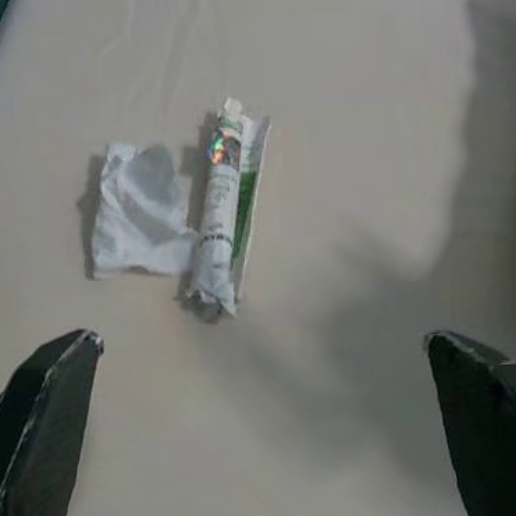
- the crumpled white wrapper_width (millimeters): 51
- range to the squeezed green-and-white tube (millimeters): 328
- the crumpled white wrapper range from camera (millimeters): 327
